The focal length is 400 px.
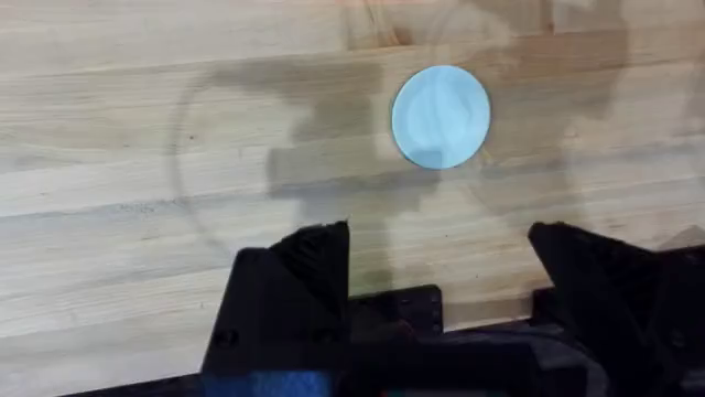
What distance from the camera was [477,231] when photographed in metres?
0.50

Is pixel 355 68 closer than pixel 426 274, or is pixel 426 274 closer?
pixel 355 68

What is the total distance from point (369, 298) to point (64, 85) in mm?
405

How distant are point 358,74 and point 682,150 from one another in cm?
42.9

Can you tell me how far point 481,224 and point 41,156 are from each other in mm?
500

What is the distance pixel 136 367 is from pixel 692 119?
2.478 feet

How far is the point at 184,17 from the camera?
1.330 feet

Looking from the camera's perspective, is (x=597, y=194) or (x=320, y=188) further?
(x=597, y=194)

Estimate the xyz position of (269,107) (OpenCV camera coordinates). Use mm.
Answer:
(-87, -103, 436)

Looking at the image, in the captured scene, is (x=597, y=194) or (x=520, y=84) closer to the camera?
(x=520, y=84)

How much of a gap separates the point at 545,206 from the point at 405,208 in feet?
0.60

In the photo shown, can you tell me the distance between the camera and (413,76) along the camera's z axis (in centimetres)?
44.8

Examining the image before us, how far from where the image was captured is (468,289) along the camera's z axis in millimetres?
522

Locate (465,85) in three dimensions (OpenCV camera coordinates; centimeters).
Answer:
(13.1, -13.2, 45.2)

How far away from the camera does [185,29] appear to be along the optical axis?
0.41m

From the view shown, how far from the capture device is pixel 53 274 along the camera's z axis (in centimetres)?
44.8

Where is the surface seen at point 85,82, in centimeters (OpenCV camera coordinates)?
(-26.8, -12.2, 40.8)

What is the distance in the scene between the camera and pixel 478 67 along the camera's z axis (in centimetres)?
45.5

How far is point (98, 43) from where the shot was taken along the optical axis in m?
0.40

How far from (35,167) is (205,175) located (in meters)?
0.17

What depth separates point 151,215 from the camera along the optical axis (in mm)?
448
